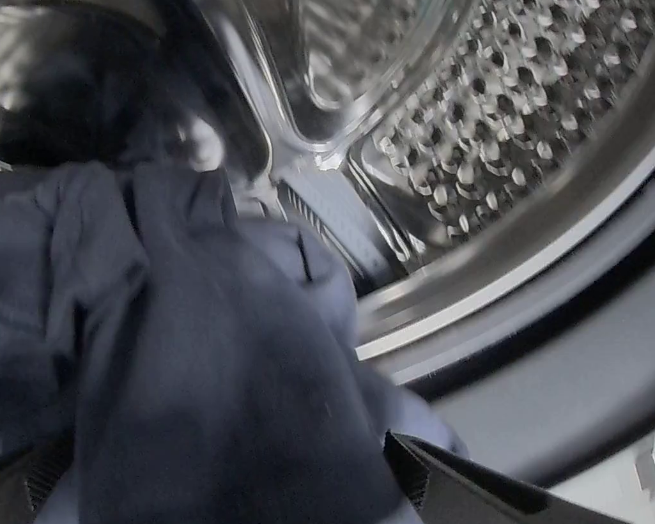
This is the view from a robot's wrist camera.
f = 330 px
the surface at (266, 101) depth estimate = 26.7 centimetres.
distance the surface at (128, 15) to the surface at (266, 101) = 13.1 centimetres.
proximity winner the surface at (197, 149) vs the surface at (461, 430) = The surface at (461, 430).
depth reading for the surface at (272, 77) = 25.0 centimetres.
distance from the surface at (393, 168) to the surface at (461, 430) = 23.9 centimetres.
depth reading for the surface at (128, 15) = 16.1 centimetres.
